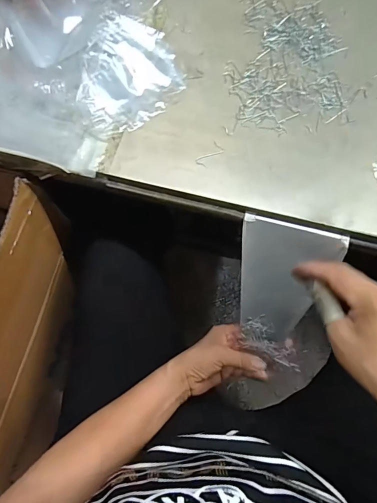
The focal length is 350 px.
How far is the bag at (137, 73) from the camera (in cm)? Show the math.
Edge pixels: (114, 11), (114, 133)
Physical size ~ 15.1 cm
Size in the image = 133 - 11 = 122 px
Distance = focal length * physical size / size in the image = 350 * 15.1 / 122 = 43.3 cm
